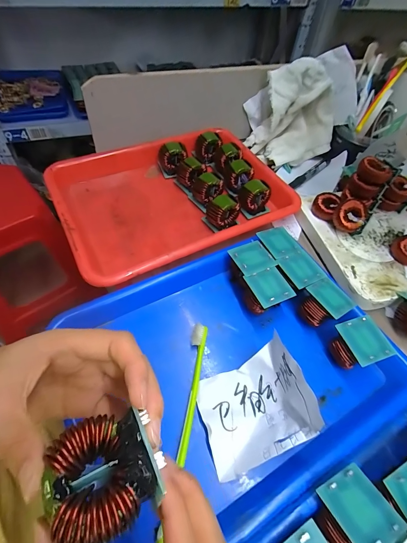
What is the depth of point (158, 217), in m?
0.41
